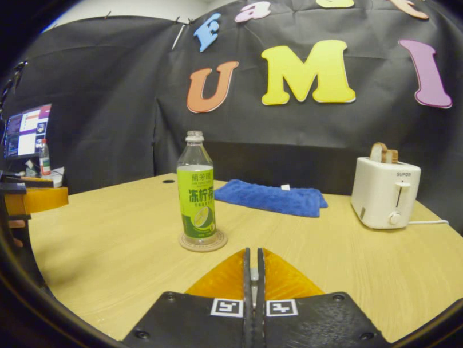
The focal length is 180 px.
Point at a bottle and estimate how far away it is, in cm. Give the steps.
Position in the image: (194, 170)
Endpoints: (178, 188), (213, 187)
Size in pixels = sqrt((213 - 178)^2 + (188 - 187)^2) = 35 px
Actual size ≈ 5.4 cm
Distance from the camera = focal length * actual size / size in pixels = 180 * 5.4 / 35 = 27.8 cm
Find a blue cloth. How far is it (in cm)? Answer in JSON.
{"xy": [299, 202], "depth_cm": 51.2}
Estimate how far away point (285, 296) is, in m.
0.075
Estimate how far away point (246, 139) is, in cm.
72.7
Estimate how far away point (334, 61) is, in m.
0.509
